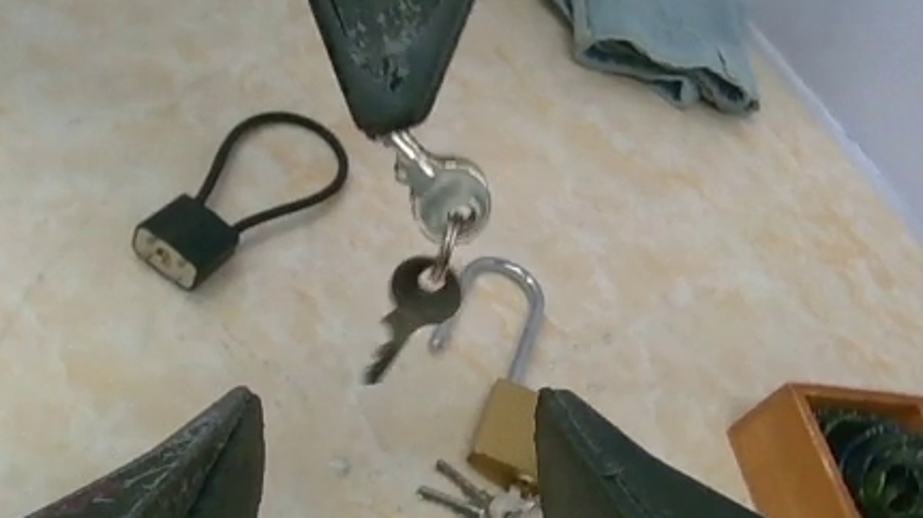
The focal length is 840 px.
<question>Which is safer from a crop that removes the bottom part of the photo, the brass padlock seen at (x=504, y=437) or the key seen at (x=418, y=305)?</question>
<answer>the key</answer>
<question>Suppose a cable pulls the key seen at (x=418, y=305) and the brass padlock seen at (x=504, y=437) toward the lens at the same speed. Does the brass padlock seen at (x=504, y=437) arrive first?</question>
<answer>no</answer>
